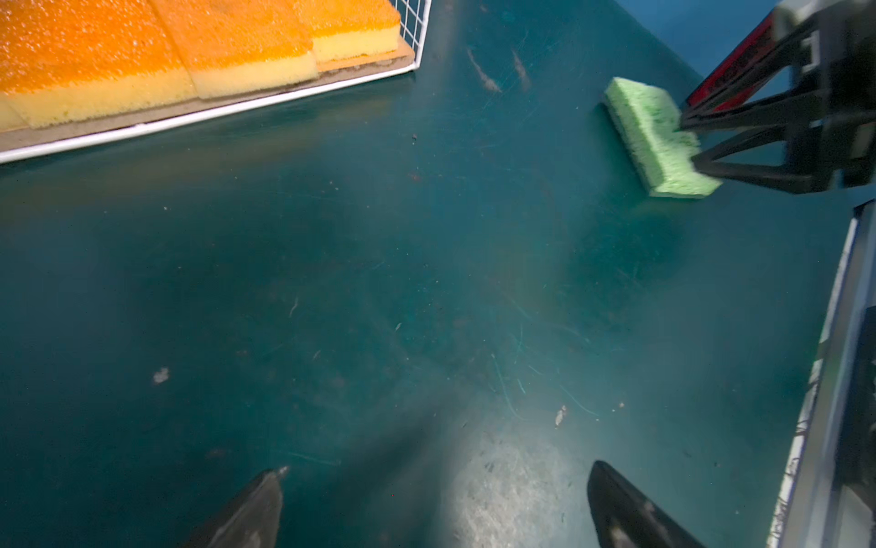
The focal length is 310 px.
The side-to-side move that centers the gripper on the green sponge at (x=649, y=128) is 19 cm to the right.
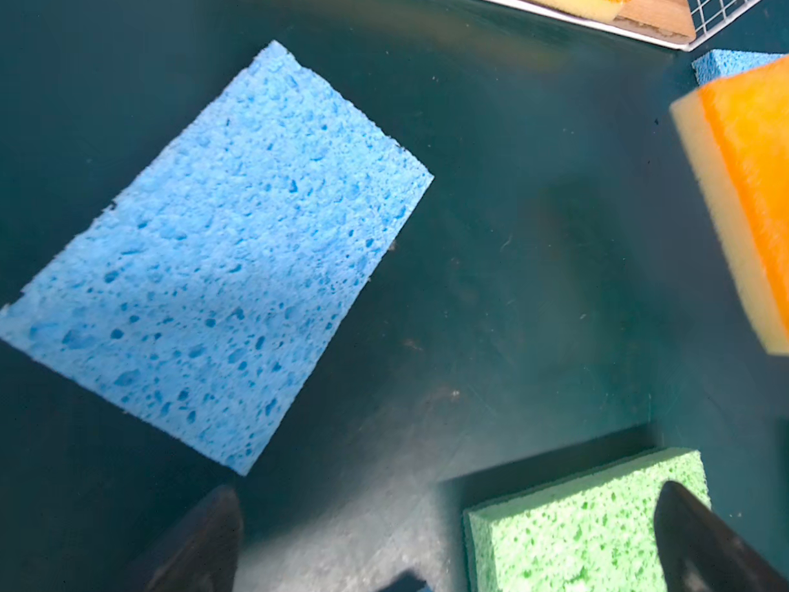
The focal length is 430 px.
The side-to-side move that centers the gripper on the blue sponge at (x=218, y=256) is 7 cm to the left.
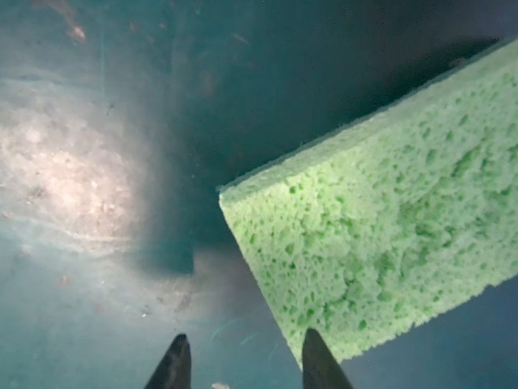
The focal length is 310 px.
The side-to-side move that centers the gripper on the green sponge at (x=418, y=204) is 5 cm to the right.
